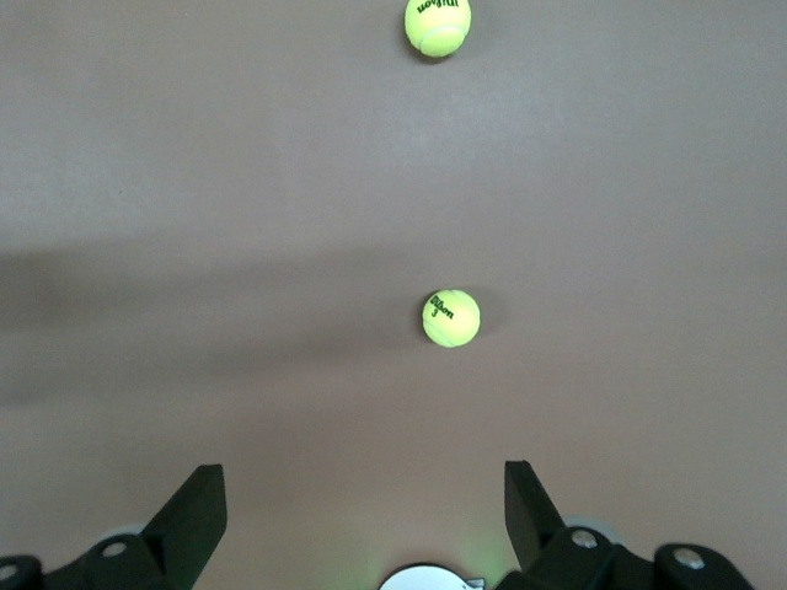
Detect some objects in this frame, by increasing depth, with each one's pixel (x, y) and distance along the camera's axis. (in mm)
yellow tennis ball: [437, 28]; 474 mm
yellow tennis ball: [451, 318]; 541 mm

